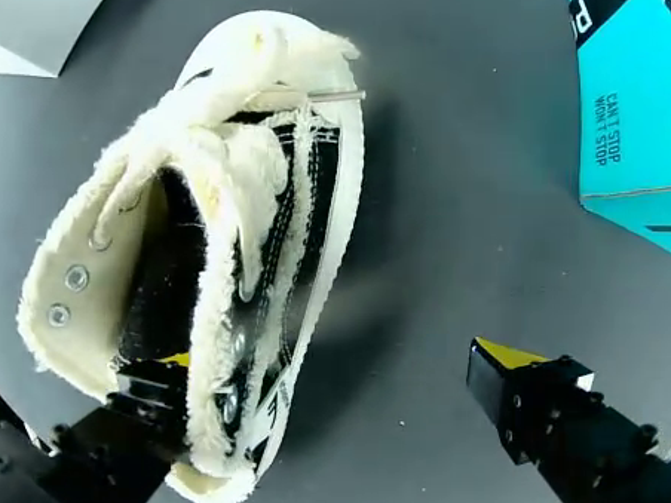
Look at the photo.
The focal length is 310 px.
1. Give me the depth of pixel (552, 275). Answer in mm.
Approx. 156mm
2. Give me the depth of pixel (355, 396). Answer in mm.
Approx. 164mm
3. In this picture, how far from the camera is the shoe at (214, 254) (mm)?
Approx. 72mm
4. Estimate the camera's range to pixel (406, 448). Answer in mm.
Approx. 166mm
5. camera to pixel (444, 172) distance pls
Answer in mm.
Approx. 155mm
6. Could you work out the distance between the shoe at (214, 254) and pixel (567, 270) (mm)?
Approx. 192mm
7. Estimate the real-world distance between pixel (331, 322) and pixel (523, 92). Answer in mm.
Approx. 179mm
